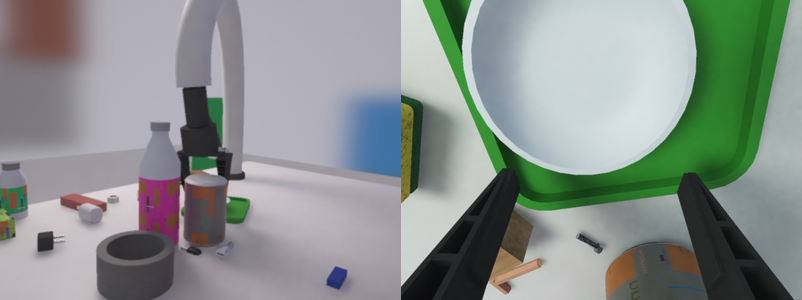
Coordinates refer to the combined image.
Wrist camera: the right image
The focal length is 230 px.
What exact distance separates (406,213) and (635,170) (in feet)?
0.476

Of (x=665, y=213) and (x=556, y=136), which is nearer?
(x=556, y=136)

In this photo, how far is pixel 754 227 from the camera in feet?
0.540

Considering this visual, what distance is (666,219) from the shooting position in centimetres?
15.7

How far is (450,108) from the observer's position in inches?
4.54

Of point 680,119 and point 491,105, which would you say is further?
point 680,119

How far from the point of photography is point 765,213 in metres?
0.159

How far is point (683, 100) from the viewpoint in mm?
94

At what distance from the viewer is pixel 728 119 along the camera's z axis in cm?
12.1

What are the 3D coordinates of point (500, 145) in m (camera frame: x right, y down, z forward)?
(-0.051, -0.002, 0.117)

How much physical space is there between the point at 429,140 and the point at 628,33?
11.3 cm

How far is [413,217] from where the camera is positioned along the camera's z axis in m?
0.147

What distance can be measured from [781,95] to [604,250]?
144mm

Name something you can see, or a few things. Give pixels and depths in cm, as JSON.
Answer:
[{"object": "hex key", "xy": [514, 274], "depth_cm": 17.0}, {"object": "bolt", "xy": [595, 245], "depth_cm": 16.1}, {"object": "bowl", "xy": [579, 77], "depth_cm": 10.4}]

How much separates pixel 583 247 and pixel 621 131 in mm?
98

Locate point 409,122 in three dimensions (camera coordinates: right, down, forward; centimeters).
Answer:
(-8.8, -1.3, 10.7)

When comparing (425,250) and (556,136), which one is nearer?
(556,136)

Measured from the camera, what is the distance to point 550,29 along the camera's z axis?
9.4cm
